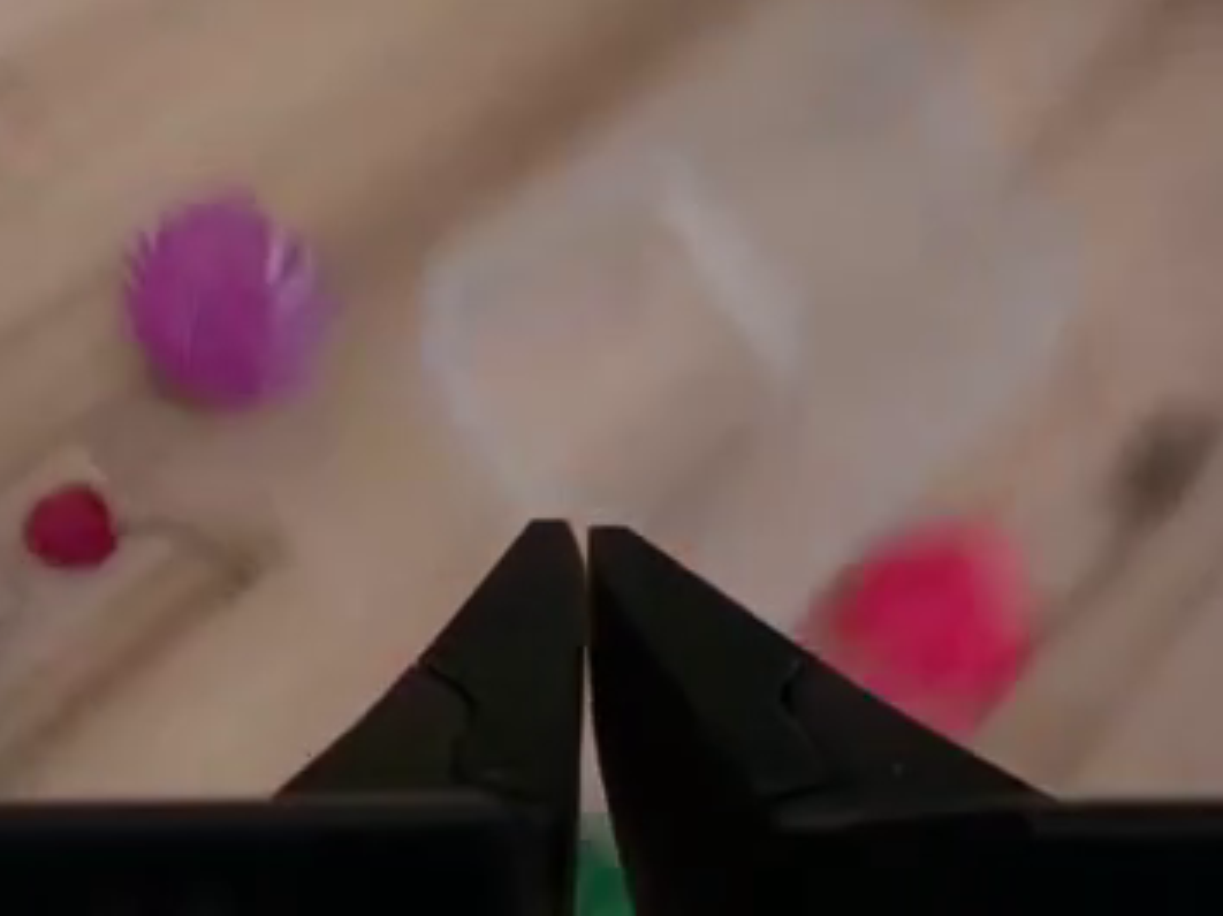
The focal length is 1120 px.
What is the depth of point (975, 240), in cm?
41.4
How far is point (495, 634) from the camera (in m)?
0.080
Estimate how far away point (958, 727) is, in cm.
39.1
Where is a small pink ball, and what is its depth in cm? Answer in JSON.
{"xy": [226, 309], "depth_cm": 28.8}
